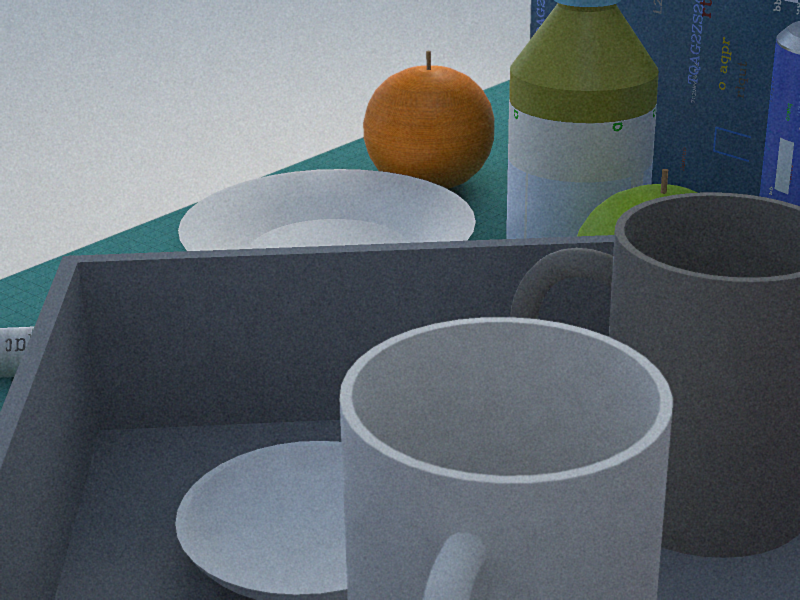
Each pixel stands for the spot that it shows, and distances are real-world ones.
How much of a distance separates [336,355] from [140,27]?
10.396 feet

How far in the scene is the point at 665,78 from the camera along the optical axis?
0.681m

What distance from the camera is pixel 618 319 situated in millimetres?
447

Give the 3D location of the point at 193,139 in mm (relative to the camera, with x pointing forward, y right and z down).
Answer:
(2738, -414, -322)

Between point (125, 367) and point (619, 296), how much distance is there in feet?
0.639

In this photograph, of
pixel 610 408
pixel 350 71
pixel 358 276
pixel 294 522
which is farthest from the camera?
pixel 350 71

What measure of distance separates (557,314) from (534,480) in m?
0.216

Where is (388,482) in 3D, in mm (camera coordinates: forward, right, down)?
(326, -3, 44)

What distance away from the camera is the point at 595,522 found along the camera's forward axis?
32.2cm

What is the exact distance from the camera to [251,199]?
0.719 metres

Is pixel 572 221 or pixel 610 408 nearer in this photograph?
pixel 610 408

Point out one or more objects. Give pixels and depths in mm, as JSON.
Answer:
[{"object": "mug", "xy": [709, 356], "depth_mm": 422}]

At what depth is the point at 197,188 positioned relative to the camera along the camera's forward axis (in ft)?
8.178

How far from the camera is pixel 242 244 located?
68.8 centimetres

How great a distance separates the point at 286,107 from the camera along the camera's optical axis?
9.566ft

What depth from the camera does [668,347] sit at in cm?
42.8

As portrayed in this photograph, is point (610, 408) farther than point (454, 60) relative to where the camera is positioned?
No

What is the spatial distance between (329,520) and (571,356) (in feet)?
0.420
